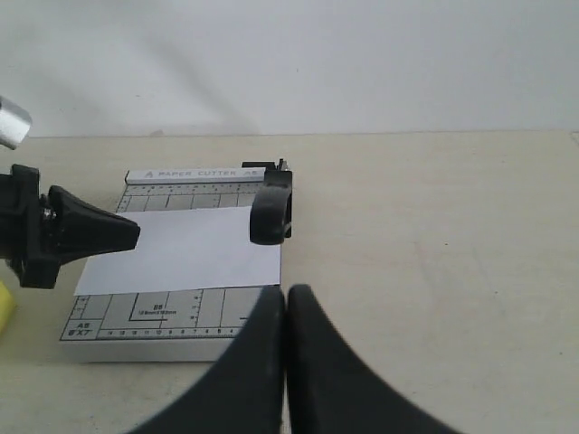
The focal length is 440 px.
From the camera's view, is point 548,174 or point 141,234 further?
point 548,174

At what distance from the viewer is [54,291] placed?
0.46 m

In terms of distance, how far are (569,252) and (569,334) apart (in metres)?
0.11

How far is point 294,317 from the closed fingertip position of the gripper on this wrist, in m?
0.02

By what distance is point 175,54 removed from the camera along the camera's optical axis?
1.936 ft

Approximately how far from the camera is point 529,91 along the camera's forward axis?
607 millimetres

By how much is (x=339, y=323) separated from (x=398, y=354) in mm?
58

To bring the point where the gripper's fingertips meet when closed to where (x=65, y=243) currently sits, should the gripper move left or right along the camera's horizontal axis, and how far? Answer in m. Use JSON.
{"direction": "left", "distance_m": 0.154}

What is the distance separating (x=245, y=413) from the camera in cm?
6.3

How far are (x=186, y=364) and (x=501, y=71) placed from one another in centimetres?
52.1

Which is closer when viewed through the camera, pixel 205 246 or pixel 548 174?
pixel 205 246

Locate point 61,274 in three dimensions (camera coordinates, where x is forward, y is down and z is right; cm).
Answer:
(47.7, 8.2, -24.1)

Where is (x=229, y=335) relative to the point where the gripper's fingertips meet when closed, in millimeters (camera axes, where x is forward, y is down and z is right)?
(249, 83, -48)

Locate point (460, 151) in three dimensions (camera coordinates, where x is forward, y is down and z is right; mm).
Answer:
(619, -63, 239)

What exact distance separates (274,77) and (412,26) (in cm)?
18.6

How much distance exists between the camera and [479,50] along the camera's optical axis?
0.57 meters

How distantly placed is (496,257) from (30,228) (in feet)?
1.40

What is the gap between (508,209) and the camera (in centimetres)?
52.6

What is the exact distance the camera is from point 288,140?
66.0 cm

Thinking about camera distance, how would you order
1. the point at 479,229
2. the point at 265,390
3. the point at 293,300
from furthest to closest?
the point at 479,229, the point at 293,300, the point at 265,390

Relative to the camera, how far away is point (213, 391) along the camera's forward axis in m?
0.07

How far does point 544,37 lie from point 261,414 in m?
0.63

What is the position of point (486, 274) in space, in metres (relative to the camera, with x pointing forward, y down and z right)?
(0.453, 0.078, 0.200)

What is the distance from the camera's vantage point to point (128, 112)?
2.145 ft

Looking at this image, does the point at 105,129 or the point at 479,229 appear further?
the point at 105,129

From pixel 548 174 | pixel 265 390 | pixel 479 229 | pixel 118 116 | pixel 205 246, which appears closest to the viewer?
pixel 265 390

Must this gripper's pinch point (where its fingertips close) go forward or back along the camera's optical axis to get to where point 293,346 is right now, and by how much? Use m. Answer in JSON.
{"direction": "back", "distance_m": 0.029}
